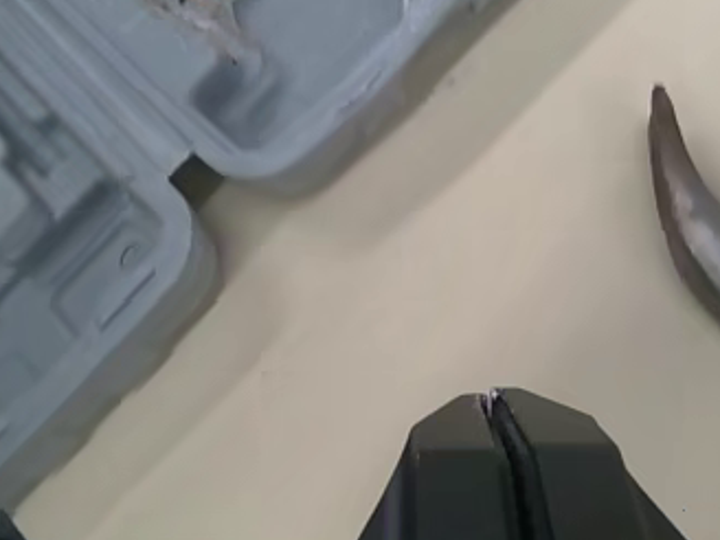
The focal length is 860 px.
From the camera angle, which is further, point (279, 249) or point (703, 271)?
point (279, 249)

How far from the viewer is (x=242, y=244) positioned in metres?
0.20

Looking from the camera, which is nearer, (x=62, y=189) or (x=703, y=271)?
(x=703, y=271)

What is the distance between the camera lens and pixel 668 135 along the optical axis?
0.541 ft

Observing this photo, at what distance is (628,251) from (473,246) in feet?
0.10

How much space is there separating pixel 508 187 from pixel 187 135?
0.07 metres

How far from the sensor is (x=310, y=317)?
18.6cm

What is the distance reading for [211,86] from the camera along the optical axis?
0.19 meters

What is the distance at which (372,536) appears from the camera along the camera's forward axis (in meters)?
0.07

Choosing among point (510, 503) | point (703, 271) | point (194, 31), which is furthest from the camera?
point (194, 31)

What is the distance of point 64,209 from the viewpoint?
0.20m

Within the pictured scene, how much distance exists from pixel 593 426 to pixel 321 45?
13.6 cm

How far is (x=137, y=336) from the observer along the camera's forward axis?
0.576 feet

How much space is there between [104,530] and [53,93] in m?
0.10

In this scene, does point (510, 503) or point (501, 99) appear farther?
point (501, 99)

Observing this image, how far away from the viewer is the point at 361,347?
0.593 ft

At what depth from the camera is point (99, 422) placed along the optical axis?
191 millimetres

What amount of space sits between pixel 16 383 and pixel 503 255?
109 millimetres

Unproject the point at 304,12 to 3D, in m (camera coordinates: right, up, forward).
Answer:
(-0.012, 0.058, 0.201)

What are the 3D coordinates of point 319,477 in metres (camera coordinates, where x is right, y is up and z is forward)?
(-0.008, -0.042, 0.174)

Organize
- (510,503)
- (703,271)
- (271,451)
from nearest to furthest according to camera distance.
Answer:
(510,503) → (703,271) → (271,451)

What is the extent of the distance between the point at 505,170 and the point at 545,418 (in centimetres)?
11.1

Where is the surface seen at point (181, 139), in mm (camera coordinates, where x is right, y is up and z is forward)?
(-38, 28, 189)
